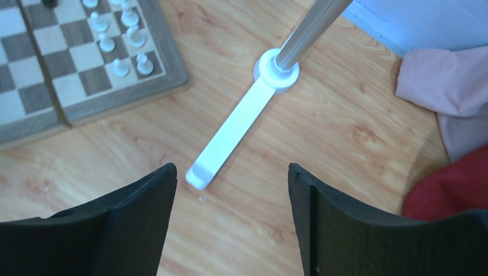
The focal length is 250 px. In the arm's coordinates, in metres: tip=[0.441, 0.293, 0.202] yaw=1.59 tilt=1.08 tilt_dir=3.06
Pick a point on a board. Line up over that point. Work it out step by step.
Board: at (29, 121)
Spot straight below the gripper: (213, 177)
Offset right in the image ≈ -0.200 m
Offset up in the image ≈ 0.059 m
Image right, in the arm's axes = (cos(yaw), sin(yaw)) = (cos(1.59), sin(1.59)) = (-0.019, 1.000)
Image up, in the arm's axes = (-sin(yaw), cos(yaw)) = (-1.000, -0.019)
Move = offset right × image right + offset up × image up = -0.200 × (-0.019, 1.000) + 0.059 × (-1.000, -0.019) = (-0.055, -0.201) m
New position = tip + move = (0.441, 0.293) + (-0.055, -0.201) = (0.386, 0.092) m
Length of the move = √((-0.055)² + (-0.201)²) = 0.208 m
Lined up to begin with (within 0.02 m)? 0.208 ≥ 0.02, so no
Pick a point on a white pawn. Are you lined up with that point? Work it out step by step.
White pawn: at (144, 63)
Spot straight below the gripper: (213, 177)
Offset right in the image ≈ -0.085 m
Offset up in the image ≈ 0.133 m
Image right, in the arm's axes = (cos(yaw), sin(yaw)) = (cos(1.59), sin(1.59)) = (-0.019, 1.000)
Image up, in the arm's axes = (-sin(yaw), cos(yaw)) = (-1.000, -0.019)
Move = offset right × image right + offset up × image up = -0.085 × (-0.019, 1.000) + 0.133 × (-1.000, -0.019) = (-0.131, -0.088) m
New position = tip + move = (0.441, 0.293) + (-0.131, -0.088) = (0.310, 0.205) m
Length of the move = √((-0.131)² + (-0.088)²) = 0.158 m
Lined up (within 0.02 m)? 0.158 ≥ 0.02, so no
